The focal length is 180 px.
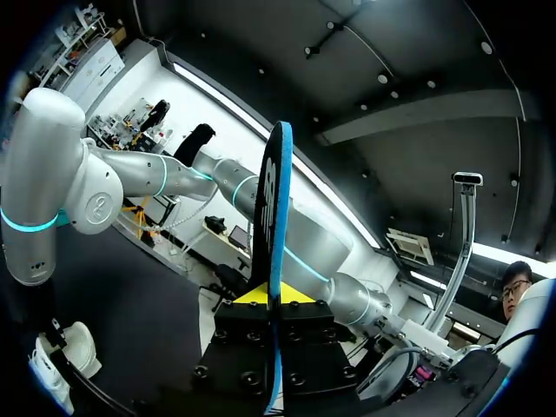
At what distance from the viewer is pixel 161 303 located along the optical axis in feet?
1.75

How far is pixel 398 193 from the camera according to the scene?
3028 mm

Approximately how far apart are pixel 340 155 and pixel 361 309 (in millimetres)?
3388

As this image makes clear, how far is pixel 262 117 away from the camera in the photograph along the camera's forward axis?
2.77 m

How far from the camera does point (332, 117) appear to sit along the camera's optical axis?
8.736ft

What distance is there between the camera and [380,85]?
1.56m

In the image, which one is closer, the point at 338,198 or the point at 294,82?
the point at 294,82

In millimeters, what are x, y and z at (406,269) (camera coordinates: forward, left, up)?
(3933, -3547, -1548)

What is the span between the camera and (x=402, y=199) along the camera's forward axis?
9.983ft

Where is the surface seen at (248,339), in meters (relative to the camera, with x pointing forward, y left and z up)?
(0.066, 0.012, -0.055)

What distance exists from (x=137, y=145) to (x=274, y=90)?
2432 mm

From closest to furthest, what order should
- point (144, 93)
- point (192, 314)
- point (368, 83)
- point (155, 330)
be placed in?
point (155, 330) → point (192, 314) → point (368, 83) → point (144, 93)

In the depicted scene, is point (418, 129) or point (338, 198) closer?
point (418, 129)

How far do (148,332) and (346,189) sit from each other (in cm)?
369.0

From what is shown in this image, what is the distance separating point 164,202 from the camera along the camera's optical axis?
2666 mm

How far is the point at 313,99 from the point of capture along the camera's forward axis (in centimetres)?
257.9

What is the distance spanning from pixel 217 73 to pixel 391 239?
4.64 metres

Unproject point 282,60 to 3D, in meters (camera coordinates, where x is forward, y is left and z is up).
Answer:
(2.108, -0.099, 2.358)

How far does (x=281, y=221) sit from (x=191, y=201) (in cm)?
308.1

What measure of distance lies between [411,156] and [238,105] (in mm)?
2856

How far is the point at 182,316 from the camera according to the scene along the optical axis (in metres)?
0.56

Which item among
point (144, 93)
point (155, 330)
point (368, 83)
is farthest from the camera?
point (144, 93)

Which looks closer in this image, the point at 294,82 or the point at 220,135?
the point at 294,82
